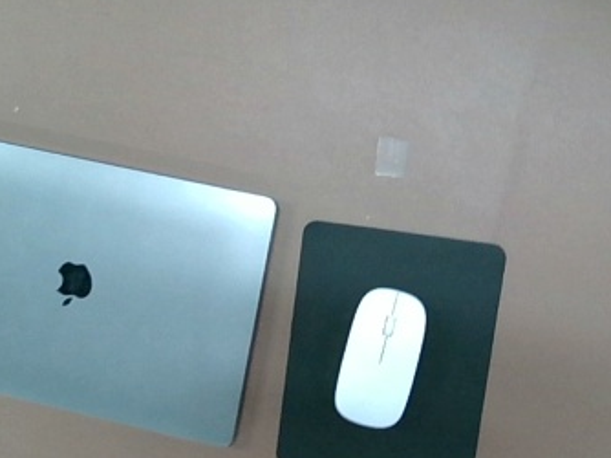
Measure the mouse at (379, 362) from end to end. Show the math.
Physical span: about 11.5 cm
Endpoints: (364, 426), (398, 289)
Span in the image = sqrt((398 - 364)^2 + (426 - 289)^2) = 141 px
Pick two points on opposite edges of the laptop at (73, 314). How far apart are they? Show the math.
Physical span: about 20.7 cm
Endpoints: (55, 406), (105, 165)
Span in the image = sqrt((105 - 55)^2 + (406 - 165)^2) = 246 px
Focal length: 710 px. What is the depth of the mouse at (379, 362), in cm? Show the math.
Depth = focal length * physical span / span in the image = 710 * 11.5 / 141 = 57.9 cm
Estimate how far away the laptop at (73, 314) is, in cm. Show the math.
Depth = focal length * physical span / span in the image = 710 * 20.7 / 246 = 59.7 cm
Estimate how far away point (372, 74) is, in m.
0.558
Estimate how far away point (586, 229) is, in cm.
55.5
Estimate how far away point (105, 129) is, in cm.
58.1
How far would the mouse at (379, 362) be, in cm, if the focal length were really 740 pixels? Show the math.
Depth = focal length * physical span / span in the image = 740 * 11.5 / 141 = 60.4 cm
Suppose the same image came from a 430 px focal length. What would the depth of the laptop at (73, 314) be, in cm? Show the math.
Depth = focal length * physical span / span in the image = 430 * 20.7 / 246 = 36.2 cm
